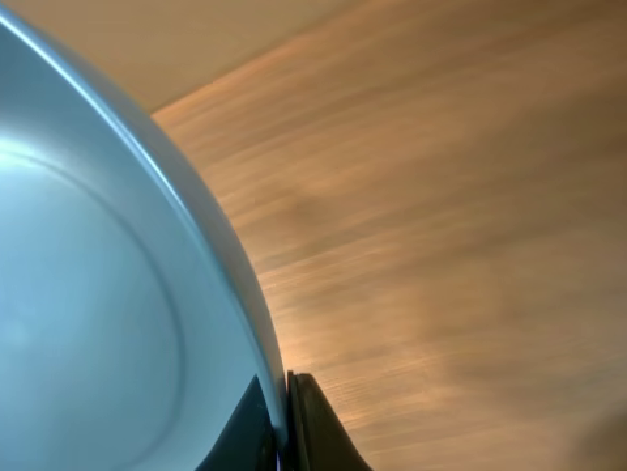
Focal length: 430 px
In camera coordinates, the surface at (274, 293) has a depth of forty centimetres.
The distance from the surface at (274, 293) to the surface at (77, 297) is twenty-eight centimetres.
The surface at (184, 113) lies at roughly forty-seven centimetres from the camera.
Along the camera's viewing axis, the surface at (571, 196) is thirty-four centimetres out.
